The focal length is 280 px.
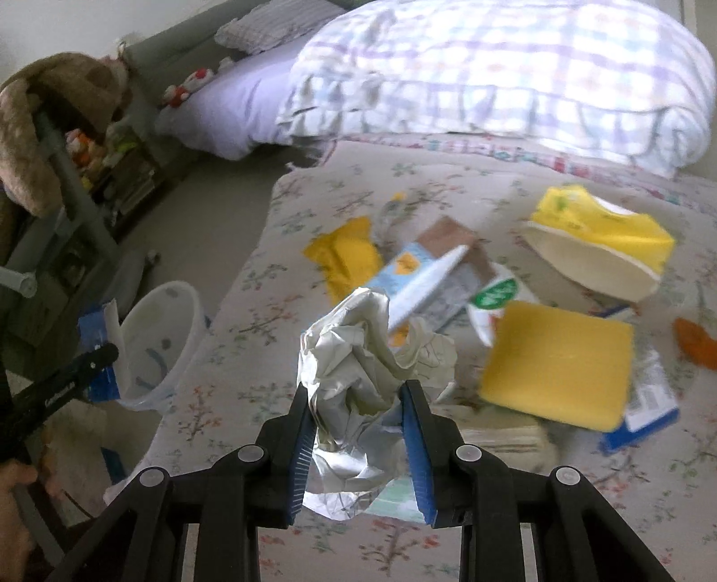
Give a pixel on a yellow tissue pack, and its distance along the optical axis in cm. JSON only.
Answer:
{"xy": [600, 240], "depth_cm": 17.8}

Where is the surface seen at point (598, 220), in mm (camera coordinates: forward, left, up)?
(167, -185, 60)

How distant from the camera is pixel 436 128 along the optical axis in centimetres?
33.1

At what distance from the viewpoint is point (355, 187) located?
1.093 feet

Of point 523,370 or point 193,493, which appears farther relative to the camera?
point 523,370

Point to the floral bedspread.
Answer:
(278, 276)

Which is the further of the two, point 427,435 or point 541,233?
point 541,233

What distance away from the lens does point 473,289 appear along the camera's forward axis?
0.195 m

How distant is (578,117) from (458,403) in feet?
1.020

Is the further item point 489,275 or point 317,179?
point 317,179

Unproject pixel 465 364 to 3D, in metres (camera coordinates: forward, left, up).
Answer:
(0.201, -0.077, -0.048)

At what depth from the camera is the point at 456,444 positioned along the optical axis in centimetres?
7.6

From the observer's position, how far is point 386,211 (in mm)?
300

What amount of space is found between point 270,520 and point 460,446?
0.056 metres

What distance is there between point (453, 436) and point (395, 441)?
0.036 m

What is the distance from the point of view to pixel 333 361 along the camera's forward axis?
10.3 cm

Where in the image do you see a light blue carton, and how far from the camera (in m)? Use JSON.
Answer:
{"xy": [425, 276], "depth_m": 0.171}

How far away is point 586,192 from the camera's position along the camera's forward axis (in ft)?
0.528

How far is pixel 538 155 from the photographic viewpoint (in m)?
0.267

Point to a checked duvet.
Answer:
(493, 70)

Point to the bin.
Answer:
(157, 340)

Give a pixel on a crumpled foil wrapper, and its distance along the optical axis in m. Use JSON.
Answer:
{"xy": [359, 372], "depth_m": 0.104}

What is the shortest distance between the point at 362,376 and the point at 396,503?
0.091 meters
